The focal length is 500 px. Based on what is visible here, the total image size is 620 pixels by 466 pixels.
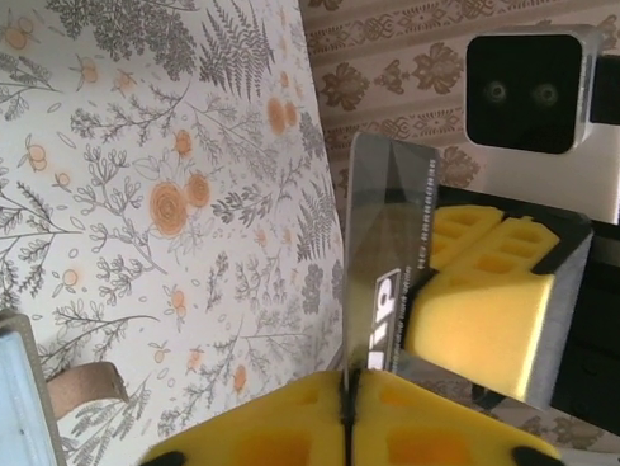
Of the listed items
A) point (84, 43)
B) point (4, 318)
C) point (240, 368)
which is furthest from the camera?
point (240, 368)

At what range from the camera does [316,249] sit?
61.0cm

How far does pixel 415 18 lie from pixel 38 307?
1.891ft

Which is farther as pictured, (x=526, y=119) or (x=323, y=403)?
(x=526, y=119)

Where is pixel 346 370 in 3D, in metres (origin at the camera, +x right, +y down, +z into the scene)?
(0.006, 0.023, 0.085)

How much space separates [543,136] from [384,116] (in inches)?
21.53

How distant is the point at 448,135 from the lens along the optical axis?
2.203 ft

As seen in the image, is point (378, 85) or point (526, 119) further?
point (378, 85)

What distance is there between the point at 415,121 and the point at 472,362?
23.82 inches

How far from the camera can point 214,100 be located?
0.428 m

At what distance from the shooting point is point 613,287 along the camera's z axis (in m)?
0.166

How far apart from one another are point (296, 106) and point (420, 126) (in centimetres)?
19.6

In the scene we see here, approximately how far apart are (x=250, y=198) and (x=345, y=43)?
0.337m

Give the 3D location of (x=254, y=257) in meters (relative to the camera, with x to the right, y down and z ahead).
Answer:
(-0.052, 0.022, 0.470)

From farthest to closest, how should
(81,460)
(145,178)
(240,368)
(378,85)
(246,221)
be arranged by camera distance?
(378,85) > (246,221) > (240,368) > (145,178) > (81,460)

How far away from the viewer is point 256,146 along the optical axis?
1.615ft

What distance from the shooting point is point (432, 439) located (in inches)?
2.75

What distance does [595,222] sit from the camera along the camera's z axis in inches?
6.78

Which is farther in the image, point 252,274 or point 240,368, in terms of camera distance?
point 252,274

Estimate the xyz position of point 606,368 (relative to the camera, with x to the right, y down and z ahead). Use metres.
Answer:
(0.098, 0.045, 0.159)

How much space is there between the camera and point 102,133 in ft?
1.016

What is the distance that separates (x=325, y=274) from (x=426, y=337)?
513 millimetres

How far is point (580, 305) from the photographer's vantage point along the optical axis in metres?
0.167
